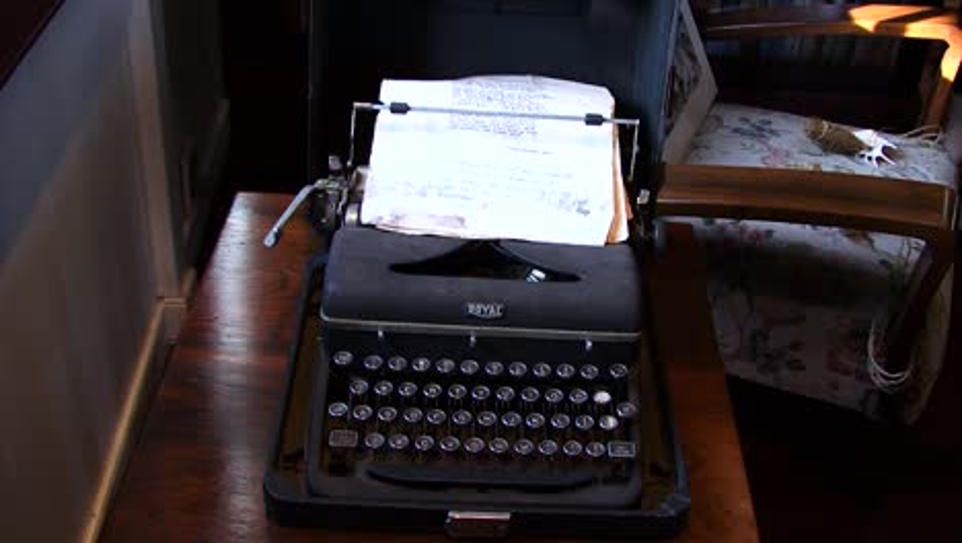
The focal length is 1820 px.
gripper aperture needed for the wooden chair arm at (810, 198)? Use m.
=> 0.05
The wooden chair arm at (810, 198) or the space bar at (479, 478): which one is nearer the camera?
=> space bar
Longest visible extent of the space bar at (479, 478)? Use m.
=> 0.18
